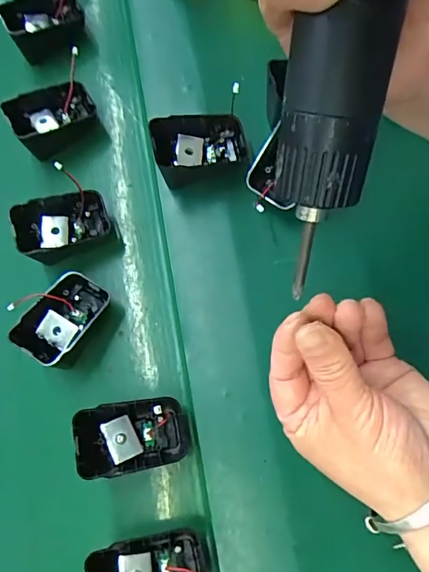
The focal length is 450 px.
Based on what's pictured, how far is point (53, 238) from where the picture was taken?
0.347 metres

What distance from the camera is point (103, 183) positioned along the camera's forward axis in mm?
387

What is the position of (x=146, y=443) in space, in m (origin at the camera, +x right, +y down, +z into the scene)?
(-0.046, 0.108, 0.303)

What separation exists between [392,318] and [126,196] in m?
0.232

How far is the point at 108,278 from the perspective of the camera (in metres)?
0.358

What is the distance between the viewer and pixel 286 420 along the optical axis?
226mm

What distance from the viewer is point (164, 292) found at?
0.348m

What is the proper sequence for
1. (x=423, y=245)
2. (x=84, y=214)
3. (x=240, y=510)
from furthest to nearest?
(x=84, y=214), (x=423, y=245), (x=240, y=510)

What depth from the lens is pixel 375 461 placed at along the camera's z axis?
0.197m

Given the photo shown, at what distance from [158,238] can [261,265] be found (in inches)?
3.40

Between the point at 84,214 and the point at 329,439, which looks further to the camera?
the point at 84,214

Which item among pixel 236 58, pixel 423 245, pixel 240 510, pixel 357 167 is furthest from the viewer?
pixel 236 58

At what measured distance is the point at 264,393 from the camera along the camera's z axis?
12.09 inches

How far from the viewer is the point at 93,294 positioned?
0.343 metres

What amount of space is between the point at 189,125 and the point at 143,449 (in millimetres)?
237

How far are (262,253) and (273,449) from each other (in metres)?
0.139

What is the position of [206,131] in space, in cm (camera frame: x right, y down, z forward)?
(-0.6, -11.7, 35.2)

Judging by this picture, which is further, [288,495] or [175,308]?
[175,308]

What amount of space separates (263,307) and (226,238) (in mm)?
61

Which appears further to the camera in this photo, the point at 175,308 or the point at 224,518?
the point at 175,308

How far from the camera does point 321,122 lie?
0.507ft

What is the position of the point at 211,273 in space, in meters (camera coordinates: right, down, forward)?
(-0.002, -0.009, 0.339)

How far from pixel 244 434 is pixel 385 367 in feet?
0.367
